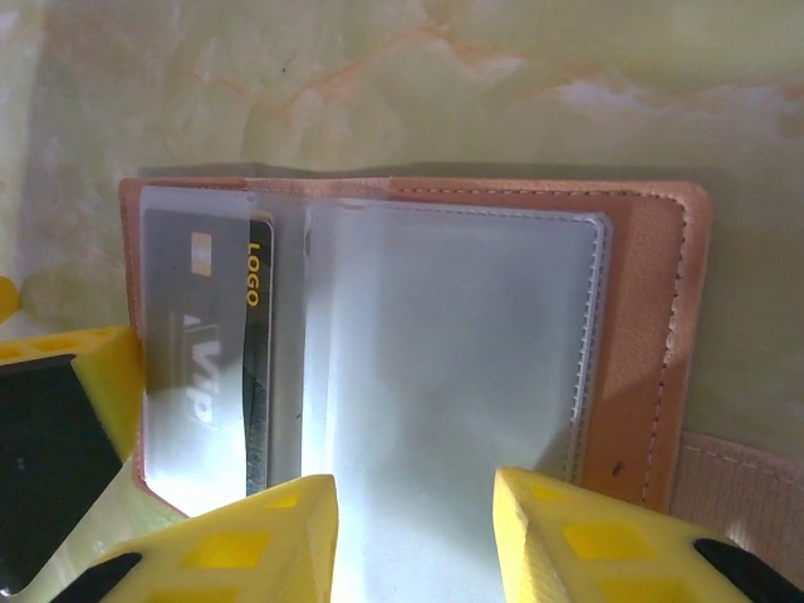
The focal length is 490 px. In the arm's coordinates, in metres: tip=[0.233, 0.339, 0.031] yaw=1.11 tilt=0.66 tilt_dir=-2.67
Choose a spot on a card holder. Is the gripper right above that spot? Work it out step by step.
Card holder: at (653, 315)
Going straight down, the gripper lands at: (451, 466)
Error right in the image ≈ 0.039 m
Error up in the image ≈ 0.034 m
Image right, in the arm's axes = (cos(yaw), sin(yaw)) = (cos(1.11), sin(1.11)) = (0.445, 0.896)
Image up, in the arm's axes = (-sin(yaw), cos(yaw)) = (-0.896, 0.445)
Move = error right × image right + error up × image up = 0.039 × (0.445, 0.896) + 0.034 × (-0.896, 0.445) = (-0.013, 0.050) m
Target = tip + move = (0.233, 0.339) + (-0.013, 0.050) = (0.220, 0.389) m
Distance to move = √((-0.013)² + 0.050²) = 0.052 m
Lined up (within 0.02 m)? 0.052 ≥ 0.02, so no
